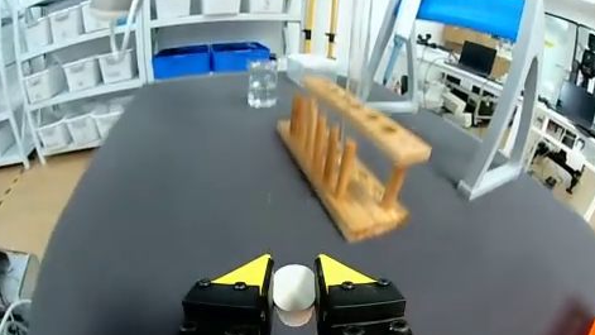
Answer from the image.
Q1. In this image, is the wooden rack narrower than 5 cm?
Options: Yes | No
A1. No

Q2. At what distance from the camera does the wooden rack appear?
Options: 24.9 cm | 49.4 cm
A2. 24.9 cm

